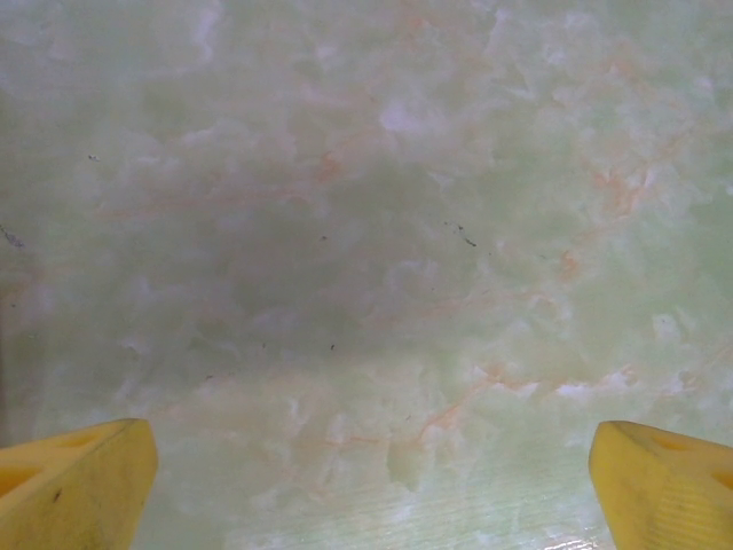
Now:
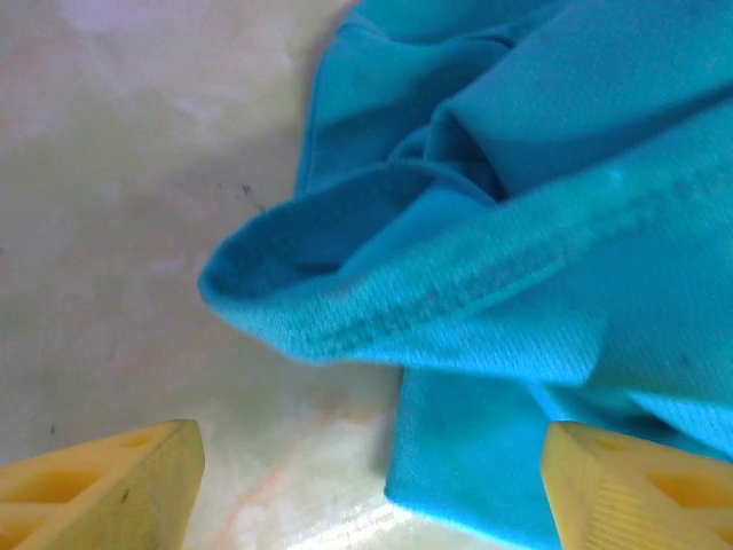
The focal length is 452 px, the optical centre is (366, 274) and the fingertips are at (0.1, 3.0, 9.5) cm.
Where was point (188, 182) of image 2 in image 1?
[429, 218]
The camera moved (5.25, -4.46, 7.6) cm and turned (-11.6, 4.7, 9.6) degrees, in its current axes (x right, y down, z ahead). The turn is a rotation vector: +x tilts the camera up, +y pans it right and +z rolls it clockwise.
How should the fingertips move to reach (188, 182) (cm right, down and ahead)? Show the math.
Same point in image 1: (429, 218)
Lens distortion: small
With the camera's turn undone = (429, 218) rotated by (11.6, -4.7, -9.6) degrees = (375, 115)
Disparity in x = 375 − 188 = 187 px
Pixels from centre = 375 − 366 = 9 px
Depth = (focal length × move right − pixels from centre × move ahead) / disparity = (452 × 5.25 − 9 × 7.6) / 187 = (2373 − 68.4) / 187 = 2304.6 / 187 = 12.3 cm
Right of the camera = (x − centre x) × depth / focal length = (188 − 366) × 12.3 / 452 = -4.8 cm
Down from the camera = (y − centre y) × depth / focal length = (182 − 274) × 12.3 / 452 = -2.5 cm
From the fingertips = (right, down, depth) − fingertips = (-4.8, -2.5, 12.3) − (0.1, 3.0, 9.5) = (-4.9, -5.5, 2.8) cm
If I closed now, would that point be between the fingertips? no
